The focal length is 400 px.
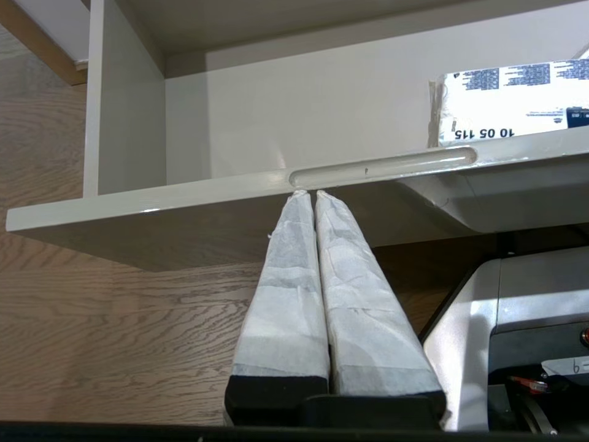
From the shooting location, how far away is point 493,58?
1.696 feet

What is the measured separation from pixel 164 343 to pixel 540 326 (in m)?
0.719

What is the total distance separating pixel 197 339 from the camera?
87.5 cm

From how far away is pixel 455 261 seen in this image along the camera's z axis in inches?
31.75

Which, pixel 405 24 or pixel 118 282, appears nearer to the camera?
pixel 405 24

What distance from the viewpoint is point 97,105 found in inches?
16.05

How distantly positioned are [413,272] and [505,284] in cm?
23.8

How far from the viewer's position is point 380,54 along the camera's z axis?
0.539 meters

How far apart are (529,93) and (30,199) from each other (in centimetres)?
111.0

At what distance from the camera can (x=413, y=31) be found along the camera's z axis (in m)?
0.541

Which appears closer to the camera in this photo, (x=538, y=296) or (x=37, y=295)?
(x=538, y=296)

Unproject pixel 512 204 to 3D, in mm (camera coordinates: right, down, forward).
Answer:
(181, -14, 341)

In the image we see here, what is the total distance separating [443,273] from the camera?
0.805 metres

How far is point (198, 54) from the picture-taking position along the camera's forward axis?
0.577 metres

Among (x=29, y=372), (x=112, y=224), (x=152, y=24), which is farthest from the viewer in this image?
(x=29, y=372)

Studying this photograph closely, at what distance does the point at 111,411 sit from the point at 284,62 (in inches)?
31.93

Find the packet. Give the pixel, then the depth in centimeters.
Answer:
[543,97], 43.7 centimeters

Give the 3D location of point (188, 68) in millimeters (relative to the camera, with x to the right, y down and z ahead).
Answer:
(-155, -220, 575)
